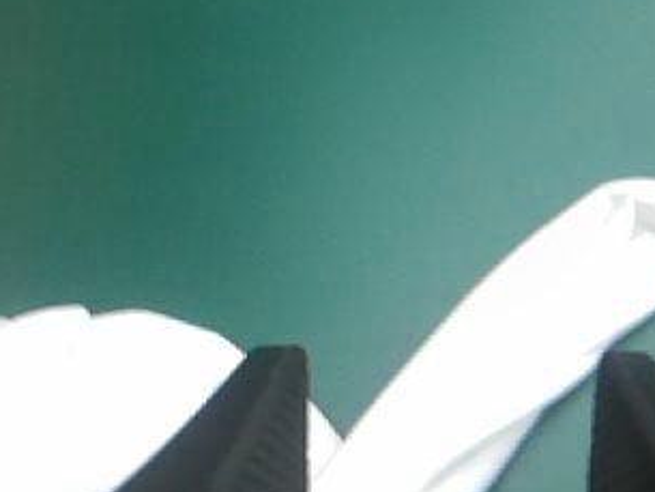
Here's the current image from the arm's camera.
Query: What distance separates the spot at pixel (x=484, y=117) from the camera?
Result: Estimated at 42.2 cm.
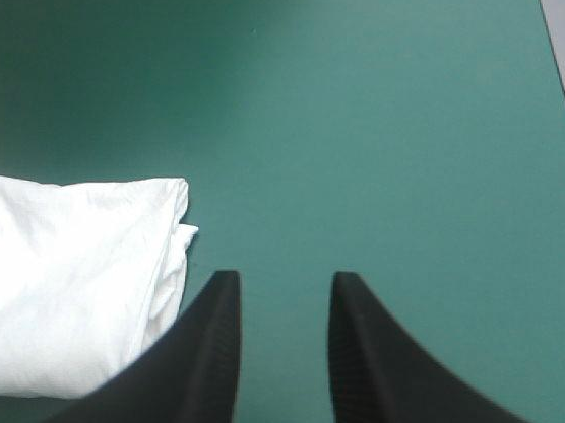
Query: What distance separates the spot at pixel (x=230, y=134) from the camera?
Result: Estimated at 43.7 cm.
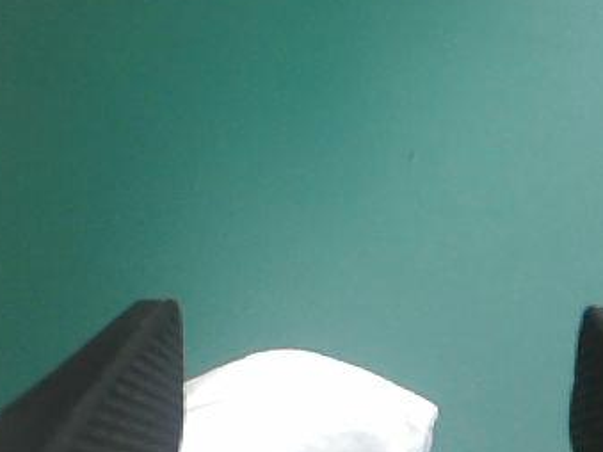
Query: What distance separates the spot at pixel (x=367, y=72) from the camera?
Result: Estimated at 47.6 cm.
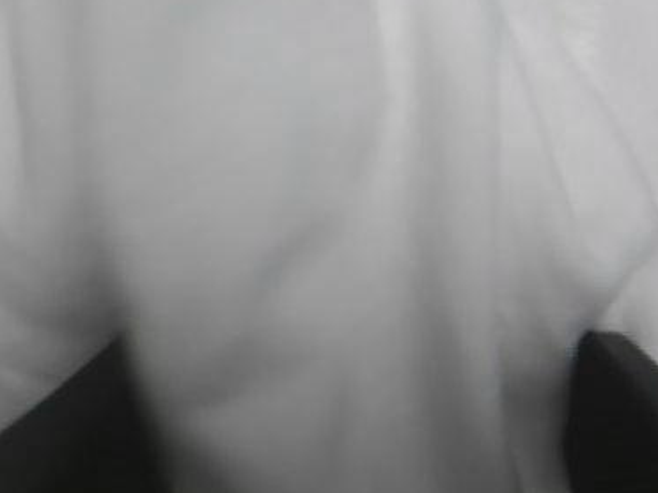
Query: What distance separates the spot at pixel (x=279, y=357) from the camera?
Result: Estimated at 11.4 cm.
